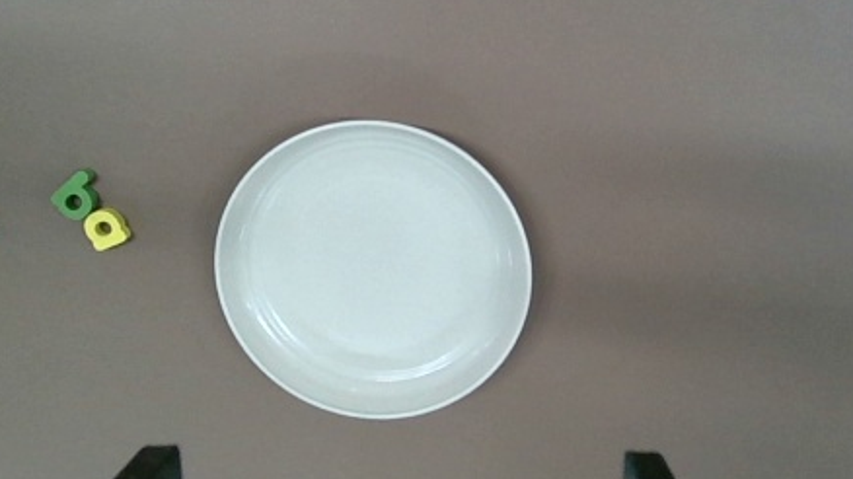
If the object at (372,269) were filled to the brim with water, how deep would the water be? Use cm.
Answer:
1.9 cm
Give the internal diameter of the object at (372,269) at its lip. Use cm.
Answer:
18.9 cm
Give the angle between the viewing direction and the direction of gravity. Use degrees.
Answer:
19 deg
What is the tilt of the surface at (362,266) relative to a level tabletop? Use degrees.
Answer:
1 deg
